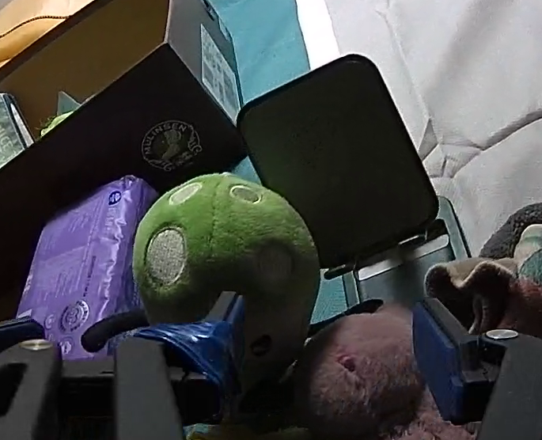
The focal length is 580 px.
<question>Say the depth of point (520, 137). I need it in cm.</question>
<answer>About 32.2 centimetres.</answer>
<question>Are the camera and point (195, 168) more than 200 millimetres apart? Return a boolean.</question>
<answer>True</answer>
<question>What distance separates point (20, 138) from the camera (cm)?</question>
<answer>Somewhere near 59.1 centimetres.</answer>
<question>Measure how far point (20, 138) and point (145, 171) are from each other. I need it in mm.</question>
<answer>~241 millimetres</answer>
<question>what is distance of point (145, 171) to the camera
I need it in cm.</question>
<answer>Estimated at 43.4 centimetres.</answer>
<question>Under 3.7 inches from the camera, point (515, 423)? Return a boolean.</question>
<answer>True</answer>
